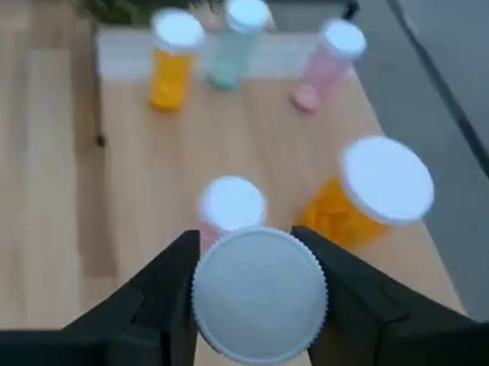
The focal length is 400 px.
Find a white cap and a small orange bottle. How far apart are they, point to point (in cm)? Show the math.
White cap: at (258, 294), depth ≈ 8.2 cm
Small orange bottle: at (178, 30), depth ≈ 21.8 cm
Offset in the image plane ≈ 10.6 cm
Depth offset = 21.8 - 8.2 = 13.6 cm
Distance = √(offset in the image plane² + depth offset²) = √(10.6² + 13.6²) = 17.2 cm
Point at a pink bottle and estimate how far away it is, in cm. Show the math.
Pixel: (341, 44)
Edges: (307, 111), (350, 24)
Apparent span = √((350 - 307)² + (111 - 24)²) = 97 px
True span ≈ 6.4 cm
Distance = focal length × true span / apparent span = 400 × 6.4 / 97 = 26.4 cm
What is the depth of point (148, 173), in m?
0.24
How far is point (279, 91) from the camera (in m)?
0.29
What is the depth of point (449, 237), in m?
1.51
